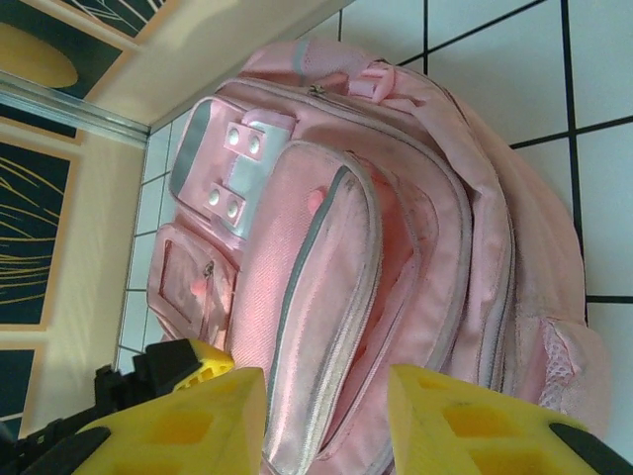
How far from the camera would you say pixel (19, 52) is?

60.9 cm.

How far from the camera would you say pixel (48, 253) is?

70.3 cm.

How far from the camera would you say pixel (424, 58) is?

32.2 cm.

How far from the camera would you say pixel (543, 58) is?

25.4 cm.

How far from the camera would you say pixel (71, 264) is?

72.6 cm.

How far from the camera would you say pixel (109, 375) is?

29.0 cm.

